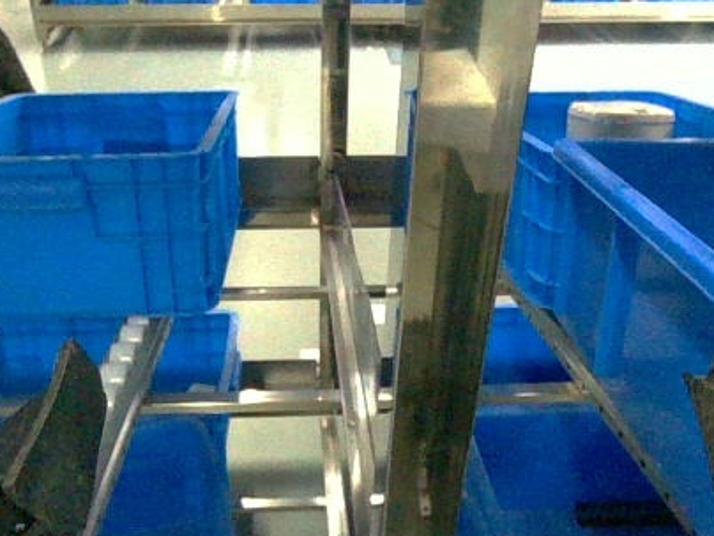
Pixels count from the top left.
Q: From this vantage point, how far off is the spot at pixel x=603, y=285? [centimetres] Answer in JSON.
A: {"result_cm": 56.5}
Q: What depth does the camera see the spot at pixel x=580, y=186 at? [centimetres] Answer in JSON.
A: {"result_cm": 60.4}
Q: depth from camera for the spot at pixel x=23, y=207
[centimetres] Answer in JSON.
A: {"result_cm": 62.9}
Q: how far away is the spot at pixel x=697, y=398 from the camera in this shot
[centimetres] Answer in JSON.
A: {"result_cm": 10.6}
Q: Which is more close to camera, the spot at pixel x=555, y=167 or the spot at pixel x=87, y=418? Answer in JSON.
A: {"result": "spot at pixel x=87, y=418"}
